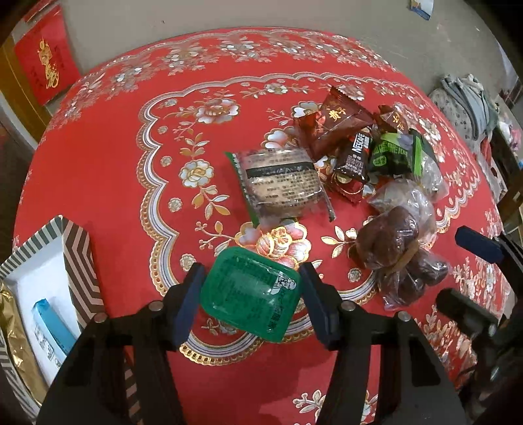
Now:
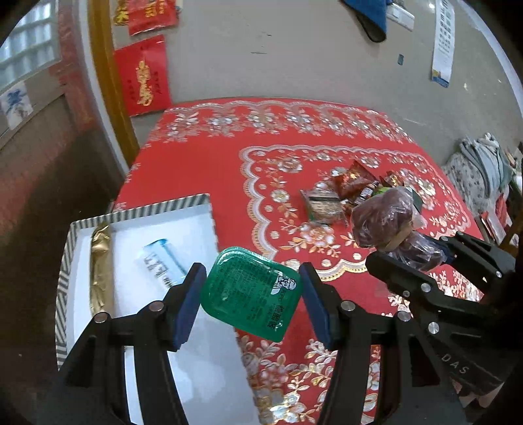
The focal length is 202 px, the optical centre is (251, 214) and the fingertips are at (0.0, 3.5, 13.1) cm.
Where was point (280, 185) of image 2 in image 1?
[198, 151]
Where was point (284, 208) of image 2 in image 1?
[204, 198]
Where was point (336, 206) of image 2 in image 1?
[308, 182]
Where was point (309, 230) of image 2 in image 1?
[257, 240]
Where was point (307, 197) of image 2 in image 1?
[244, 171]
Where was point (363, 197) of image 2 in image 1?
[358, 153]
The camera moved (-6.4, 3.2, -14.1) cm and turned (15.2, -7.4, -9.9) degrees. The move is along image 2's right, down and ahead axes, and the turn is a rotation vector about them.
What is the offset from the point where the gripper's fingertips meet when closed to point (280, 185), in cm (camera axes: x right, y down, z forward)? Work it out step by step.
Same point in image 1: (198, 151)
Lens distortion: small
Corrected for the turn = (198, 151) rotated by (-15.2, 7.4, 9.9) degrees = (233, 202)
Disparity in x = 233 − 280 = -47 px
Pixels from centre = 233 − 251 = -18 px
Depth = (focal length × move right − pixels from centre × move ahead) ÷ disparity = (202 × (-6.4) − (-18) × (-14.1)) ÷ (-47) = (-1292.8 − 253.8) ÷ (-47) = -1546.6 ÷ (-47) = 32.9 cm
Right of the camera = (x − centre x) × depth ÷ focal length = (280 − 251) × 32.9 ÷ 202 = 4.7 cm
Down from the camera = (y − centre y) × depth ÷ focal length = (185 − 214) × 32.9 ÷ 202 = -4.7 cm
Offset = (right, down, depth) − fingertips = (4.7, -4.7, 32.9) − (0.0, 3.5, 13.1) = (4.7, -8.2, 19.8) cm
Between the fingers? no
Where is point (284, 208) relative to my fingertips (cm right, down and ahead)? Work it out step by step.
Same point in image 1: (204, 198)
Lens distortion: small
Corrected for the turn = (204, 198) rotated by (-15.2, 7.4, 9.9) degrees = (229, 246)
Disparity in x = 229 − 284 = -55 px
Pixels from centre = 229 − 251 = -22 px
Depth = (focal length × move right − pixels from centre × move ahead) ÷ disparity = (202 × (-6.4) − (-22) × (-14.1)) ÷ (-55) = (-1292.8 − 310.2) ÷ (-55) = -1603 ÷ (-55) = 29.1 cm
Right of the camera = (x − centre x) × depth ÷ focal length = (284 − 251) × 29.1 ÷ 202 = 4.8 cm
Down from the camera = (y − centre y) × depth ÷ focal length = (208 − 214) × 29.1 ÷ 202 = -0.9 cm
Offset = (right, down, depth) − fingertips = (4.8, -0.9, 29.1) − (0.0, 3.5, 13.1) = (4.8, -4.4, 16.0) cm
Between the fingers? no
